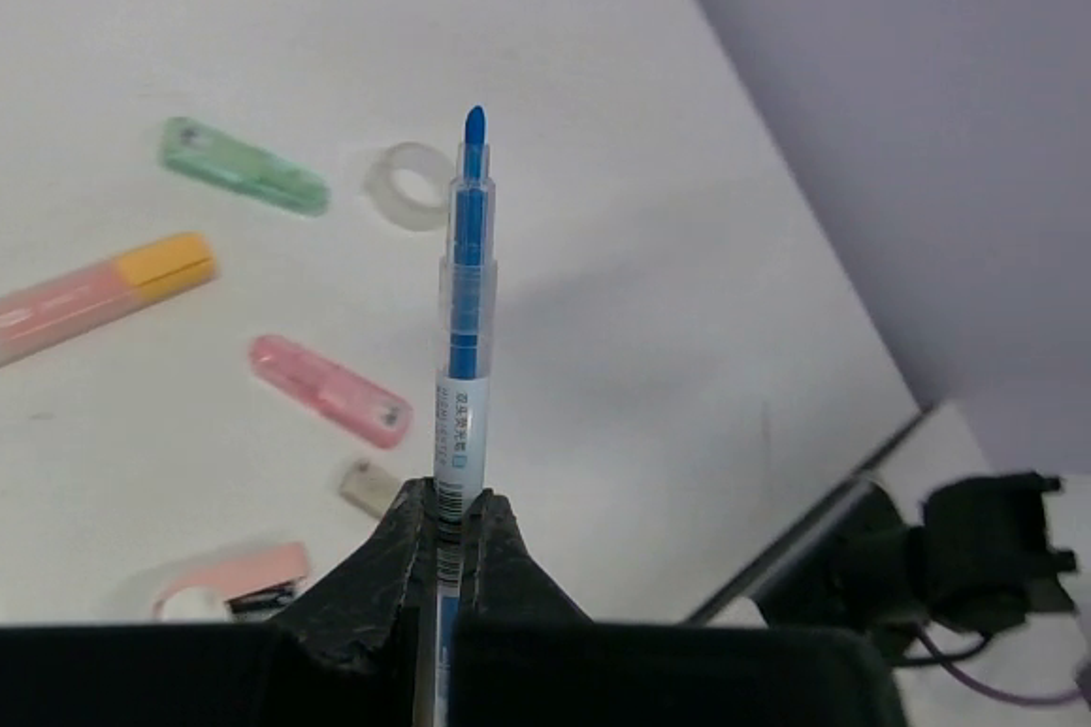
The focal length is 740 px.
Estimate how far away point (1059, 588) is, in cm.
40.5
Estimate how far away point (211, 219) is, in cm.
37.0
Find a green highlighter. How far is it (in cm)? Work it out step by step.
Position in the image: (196, 149)
Endpoints: (162, 138), (329, 197)
Size in the image = √((329 - 162)² + (197 - 138)²) = 177 px
Physical size ≈ 8.7 cm
Depth = focal length · physical size / size in the image = 740 · 8.7 / 177 = 36.4 cm
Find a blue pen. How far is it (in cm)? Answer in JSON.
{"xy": [470, 266], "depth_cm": 12.3}
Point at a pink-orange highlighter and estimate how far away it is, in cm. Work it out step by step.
Position in the image: (293, 370)
Endpoints: (251, 348), (406, 431)
Size in the image = √((406 - 251)² + (431 - 348)²) = 176 px
Physical size ≈ 8.5 cm
Depth = focal length · physical size / size in the image = 740 · 8.5 / 176 = 35.7 cm
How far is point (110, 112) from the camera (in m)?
0.36
